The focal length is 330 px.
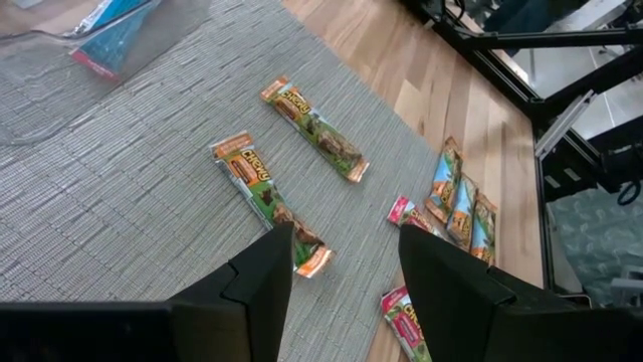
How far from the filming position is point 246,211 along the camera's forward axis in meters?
0.28

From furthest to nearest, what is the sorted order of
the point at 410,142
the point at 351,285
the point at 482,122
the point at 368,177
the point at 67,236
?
the point at 482,122, the point at 410,142, the point at 368,177, the point at 351,285, the point at 67,236

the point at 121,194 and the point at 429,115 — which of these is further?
the point at 429,115

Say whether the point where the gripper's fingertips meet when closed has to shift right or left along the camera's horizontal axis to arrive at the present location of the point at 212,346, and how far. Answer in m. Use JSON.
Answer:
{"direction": "left", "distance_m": 0.025}

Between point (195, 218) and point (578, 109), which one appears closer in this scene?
point (195, 218)

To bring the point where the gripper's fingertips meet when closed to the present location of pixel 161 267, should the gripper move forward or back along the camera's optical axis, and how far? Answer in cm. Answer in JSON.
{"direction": "forward", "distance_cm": 12.2}

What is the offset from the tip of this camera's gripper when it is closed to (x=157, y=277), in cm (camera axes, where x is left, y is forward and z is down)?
(12.8, 11.9, 4.6)

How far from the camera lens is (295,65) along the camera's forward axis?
390 millimetres

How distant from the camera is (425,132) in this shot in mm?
483

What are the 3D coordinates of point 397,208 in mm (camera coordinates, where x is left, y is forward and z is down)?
(-83, 369, 27)

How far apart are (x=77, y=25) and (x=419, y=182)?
0.39m

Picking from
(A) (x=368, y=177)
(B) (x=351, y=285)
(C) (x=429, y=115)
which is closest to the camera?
(B) (x=351, y=285)

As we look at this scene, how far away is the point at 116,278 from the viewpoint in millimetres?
216

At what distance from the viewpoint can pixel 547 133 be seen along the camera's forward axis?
26.98 inches

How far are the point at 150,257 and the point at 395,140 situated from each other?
316mm

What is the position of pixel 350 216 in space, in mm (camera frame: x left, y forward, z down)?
(-27, 339, 33)

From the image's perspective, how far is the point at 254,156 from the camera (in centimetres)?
29.3

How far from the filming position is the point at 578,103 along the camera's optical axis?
65.2 centimetres

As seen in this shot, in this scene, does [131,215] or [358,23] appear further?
[358,23]

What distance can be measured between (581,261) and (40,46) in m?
3.02

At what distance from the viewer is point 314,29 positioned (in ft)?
1.46

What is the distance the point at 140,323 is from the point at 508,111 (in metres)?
0.79

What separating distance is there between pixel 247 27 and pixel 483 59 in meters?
0.52

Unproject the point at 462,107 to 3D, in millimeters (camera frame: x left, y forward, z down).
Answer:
(-249, 583, -139)

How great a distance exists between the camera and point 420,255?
0.291 feet

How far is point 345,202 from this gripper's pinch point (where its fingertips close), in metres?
0.23

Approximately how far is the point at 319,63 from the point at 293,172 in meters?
0.17
